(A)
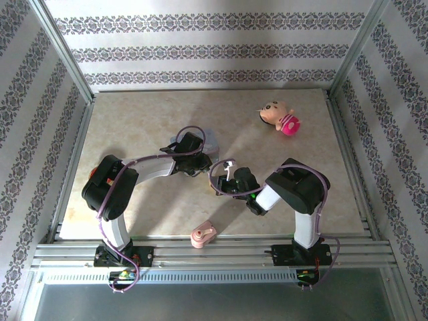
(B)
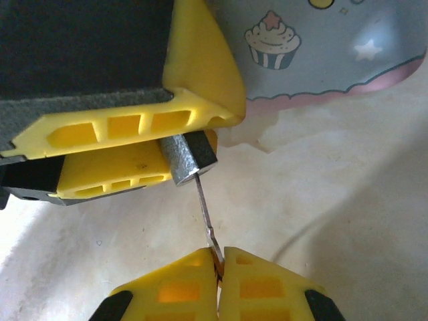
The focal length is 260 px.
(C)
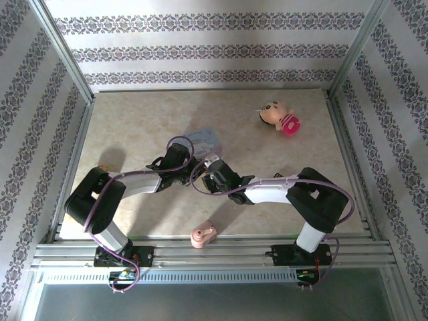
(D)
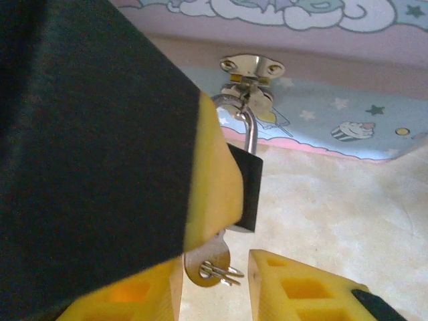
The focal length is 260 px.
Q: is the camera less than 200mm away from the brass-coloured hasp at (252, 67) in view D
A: yes
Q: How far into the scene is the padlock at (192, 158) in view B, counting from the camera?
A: About 78mm.
